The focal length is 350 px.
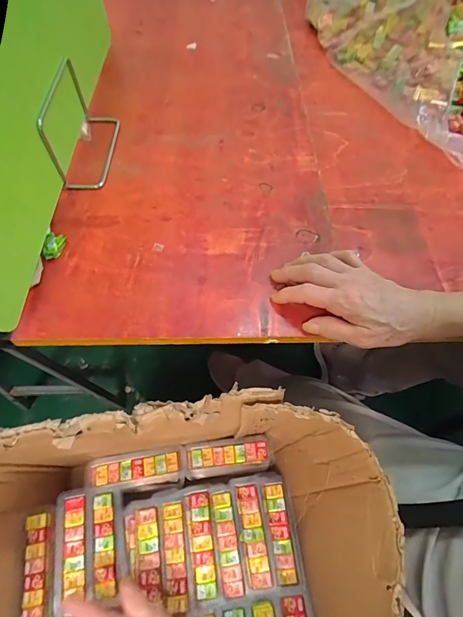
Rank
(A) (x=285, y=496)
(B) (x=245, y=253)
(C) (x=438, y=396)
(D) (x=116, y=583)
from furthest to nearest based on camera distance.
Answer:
(C) (x=438, y=396) → (A) (x=285, y=496) → (D) (x=116, y=583) → (B) (x=245, y=253)

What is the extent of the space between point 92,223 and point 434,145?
0.480 metres

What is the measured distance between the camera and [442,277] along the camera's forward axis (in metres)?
0.392

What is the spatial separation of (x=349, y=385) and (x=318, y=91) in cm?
62.2

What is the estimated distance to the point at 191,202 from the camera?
44.5 cm

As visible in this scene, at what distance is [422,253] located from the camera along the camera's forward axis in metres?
0.404

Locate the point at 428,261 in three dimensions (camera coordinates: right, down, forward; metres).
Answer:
(0.226, -0.054, 0.400)

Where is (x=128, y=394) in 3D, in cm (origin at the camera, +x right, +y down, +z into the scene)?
(-29.7, 24.8, 100.0)

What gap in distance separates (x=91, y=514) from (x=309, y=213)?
50.3cm

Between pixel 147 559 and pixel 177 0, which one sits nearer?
pixel 147 559

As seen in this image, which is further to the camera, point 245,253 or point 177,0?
point 177,0

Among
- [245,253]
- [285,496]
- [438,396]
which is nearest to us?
[245,253]

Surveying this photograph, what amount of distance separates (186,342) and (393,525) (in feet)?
0.818

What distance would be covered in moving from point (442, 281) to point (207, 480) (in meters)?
0.448

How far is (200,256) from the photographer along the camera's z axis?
0.397 m

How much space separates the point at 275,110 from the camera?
54.7cm

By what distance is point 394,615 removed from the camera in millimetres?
271

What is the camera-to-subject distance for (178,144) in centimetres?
50.5

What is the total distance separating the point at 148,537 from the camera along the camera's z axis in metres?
0.463

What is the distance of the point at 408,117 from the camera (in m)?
0.531

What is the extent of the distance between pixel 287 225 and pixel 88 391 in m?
0.650

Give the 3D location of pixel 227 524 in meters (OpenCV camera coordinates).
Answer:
(-0.006, 0.303, 0.487)

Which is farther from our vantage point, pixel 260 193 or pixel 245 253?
pixel 260 193
